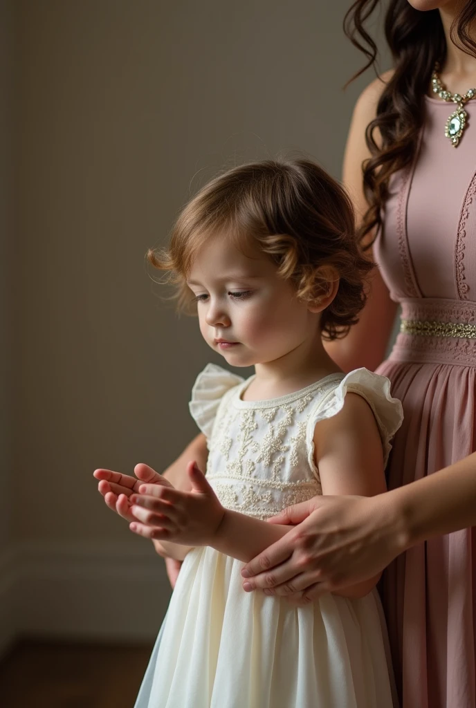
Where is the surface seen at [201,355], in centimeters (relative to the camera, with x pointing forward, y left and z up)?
(218, 11, 0)

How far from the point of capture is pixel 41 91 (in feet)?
6.81

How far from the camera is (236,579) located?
105 centimetres

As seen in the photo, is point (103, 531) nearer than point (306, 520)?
No

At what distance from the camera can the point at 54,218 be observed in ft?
7.01

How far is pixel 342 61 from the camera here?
200 cm

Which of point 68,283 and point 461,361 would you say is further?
point 68,283

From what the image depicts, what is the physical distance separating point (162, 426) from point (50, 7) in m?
1.23

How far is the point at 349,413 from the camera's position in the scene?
1.06 metres

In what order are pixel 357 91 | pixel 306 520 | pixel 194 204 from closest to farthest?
1. pixel 306 520
2. pixel 194 204
3. pixel 357 91

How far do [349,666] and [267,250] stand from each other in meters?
0.59

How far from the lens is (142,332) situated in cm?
218

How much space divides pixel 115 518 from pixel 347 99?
1398 mm

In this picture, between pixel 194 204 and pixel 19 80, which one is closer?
pixel 194 204

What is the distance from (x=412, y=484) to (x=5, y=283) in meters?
1.49

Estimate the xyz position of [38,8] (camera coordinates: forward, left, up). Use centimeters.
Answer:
(204, 55, 96)

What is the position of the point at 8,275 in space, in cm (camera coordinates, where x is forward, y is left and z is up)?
(212, 66, 23)

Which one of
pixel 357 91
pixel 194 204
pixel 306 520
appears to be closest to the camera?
pixel 306 520

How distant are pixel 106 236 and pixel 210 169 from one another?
14.1 inches

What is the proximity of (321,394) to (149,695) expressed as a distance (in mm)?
576

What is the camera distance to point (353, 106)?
2014 millimetres

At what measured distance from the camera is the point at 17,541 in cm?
228

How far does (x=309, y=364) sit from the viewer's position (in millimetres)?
1166
